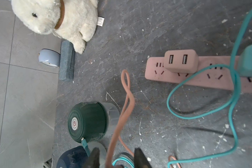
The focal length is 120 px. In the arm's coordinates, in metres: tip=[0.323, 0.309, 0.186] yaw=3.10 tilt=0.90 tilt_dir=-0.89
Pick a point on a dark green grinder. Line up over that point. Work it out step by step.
Dark green grinder: pixel (88, 121)
Spot straight below the gripper: (119, 152)
Offset right in the picture ≈ -0.136 m
Offset up in the picture ≈ 0.007 m
Picture right, in the arm's axes = (cos(yaw), sin(yaw)) = (cos(3.10), sin(3.10)) = (-0.999, 0.042)
Picture up, in the arm's axes = (-sin(yaw), cos(yaw)) = (-0.042, -0.999)
Move = offset right × picture right + offset up × picture up = -0.136 × (-0.999, 0.042) + 0.007 × (-0.042, -0.999) = (0.136, -0.013) m
Target = tip + move = (0.323, 0.309) + (0.136, -0.013) = (0.459, 0.296) m
Distance to move = √(0.136² + (-0.013)²) = 0.137 m
Already lined up (within 0.02 m)? 0.137 ≥ 0.02, so no
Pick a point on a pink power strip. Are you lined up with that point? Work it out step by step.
Pink power strip: pixel (204, 80)
Spot straight below the gripper: (119, 152)
Offset right in the picture ≈ 0.055 m
Offset up in the picture ≈ 0.075 m
Picture right, in the arm's axes = (cos(yaw), sin(yaw)) = (cos(3.10), sin(3.10)) = (-0.999, 0.042)
Picture up, in the arm's axes = (-sin(yaw), cos(yaw)) = (-0.042, -0.999)
Move = offset right × picture right + offset up × picture up = 0.055 × (-0.999, 0.042) + 0.075 × (-0.042, -0.999) = (-0.058, -0.073) m
Target = tip + move = (0.323, 0.309) + (-0.058, -0.073) = (0.265, 0.236) m
Distance to move = √((-0.058)² + (-0.073)²) = 0.093 m
Lined up (within 0.02 m)? 0.093 ≥ 0.02, so no
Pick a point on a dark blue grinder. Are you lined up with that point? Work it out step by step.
Dark blue grinder: pixel (69, 167)
Spot straight below the gripper: (119, 152)
Offset right in the picture ≈ -0.191 m
Offset up in the picture ≈ -0.086 m
Picture right, in the arm's axes = (cos(yaw), sin(yaw)) = (cos(3.10), sin(3.10)) = (-0.999, 0.042)
Picture up, in the arm's axes = (-sin(yaw), cos(yaw)) = (-0.042, -0.999)
Move = offset right × picture right + offset up × picture up = -0.191 × (-0.999, 0.042) + (-0.086) × (-0.042, -0.999) = (0.194, 0.078) m
Target = tip + move = (0.323, 0.309) + (0.194, 0.078) = (0.517, 0.387) m
Distance to move = √(0.194² + 0.078²) = 0.209 m
Lined up (within 0.02 m)? 0.209 ≥ 0.02, so no
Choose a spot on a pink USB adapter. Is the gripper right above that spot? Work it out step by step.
Pink USB adapter: pixel (180, 61)
Spot straight below the gripper: (119, 152)
Offset right in the picture ≈ 0.032 m
Offset up in the picture ≈ 0.095 m
Picture right, in the arm's axes = (cos(yaw), sin(yaw)) = (cos(3.10), sin(3.10)) = (-0.999, 0.042)
Picture up, in the arm's axes = (-sin(yaw), cos(yaw)) = (-0.042, -0.999)
Move = offset right × picture right + offset up × picture up = 0.032 × (-0.999, 0.042) + 0.095 × (-0.042, -0.999) = (-0.036, -0.094) m
Target = tip + move = (0.323, 0.309) + (-0.036, -0.094) = (0.287, 0.215) m
Distance to move = √((-0.036)² + (-0.094)²) = 0.101 m
Lined up (within 0.02 m)? 0.101 ≥ 0.02, so no
